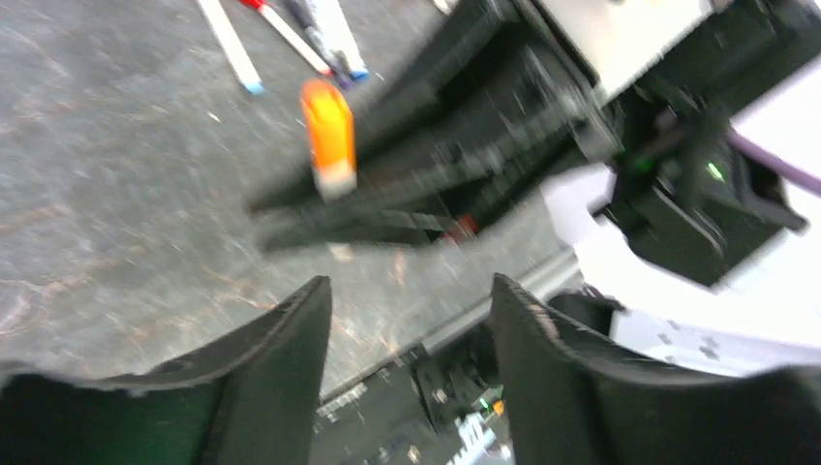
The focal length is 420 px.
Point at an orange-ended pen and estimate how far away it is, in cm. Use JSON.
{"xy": [329, 116], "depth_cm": 12.1}
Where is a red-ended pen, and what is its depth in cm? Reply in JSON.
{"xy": [303, 48], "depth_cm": 36.2}
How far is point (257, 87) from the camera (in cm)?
32.5
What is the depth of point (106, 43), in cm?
26.3
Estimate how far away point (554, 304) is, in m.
0.38
